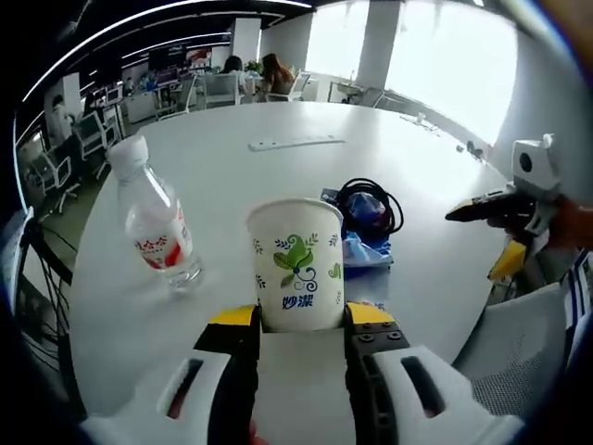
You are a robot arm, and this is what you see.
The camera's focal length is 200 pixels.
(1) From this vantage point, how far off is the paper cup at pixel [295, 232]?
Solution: 106 millimetres
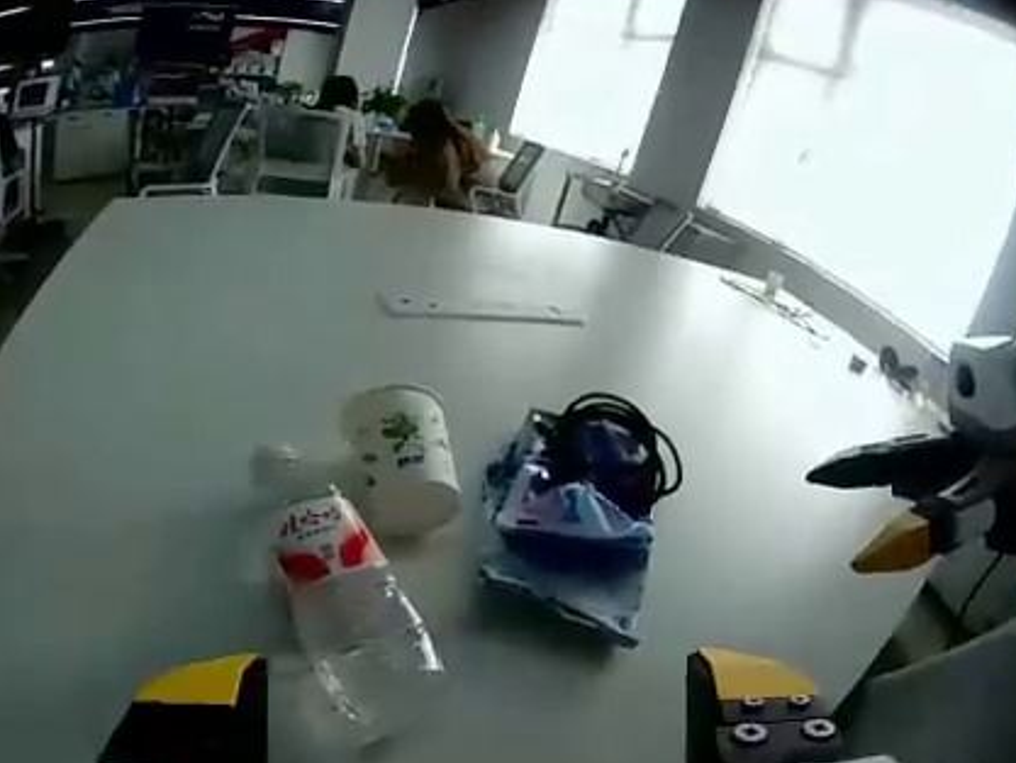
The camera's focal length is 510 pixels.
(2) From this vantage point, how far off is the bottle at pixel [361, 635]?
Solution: 205 millimetres
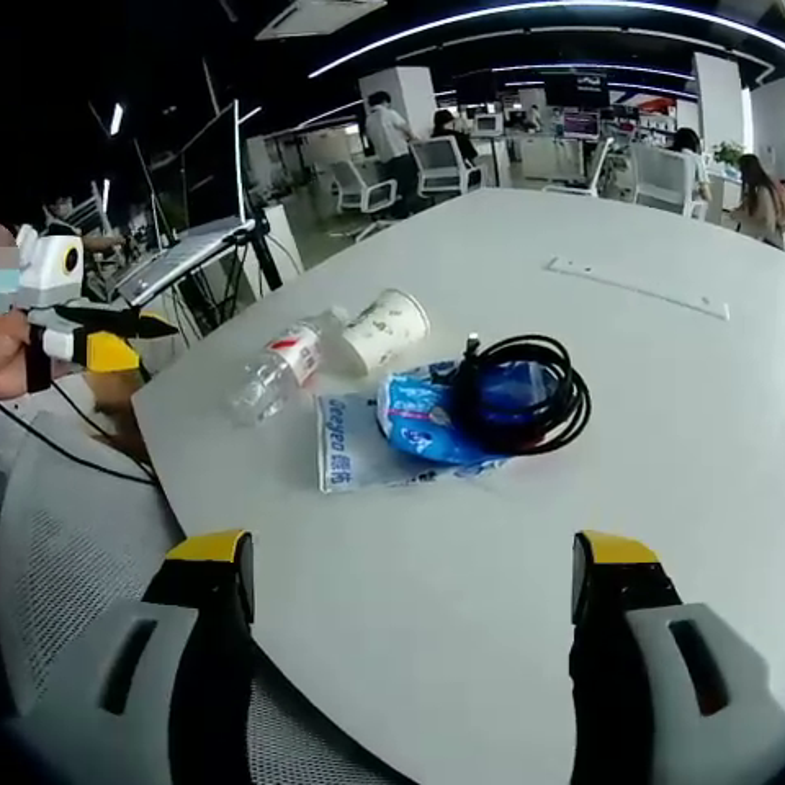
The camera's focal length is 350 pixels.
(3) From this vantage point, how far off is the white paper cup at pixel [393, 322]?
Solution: 339 millimetres
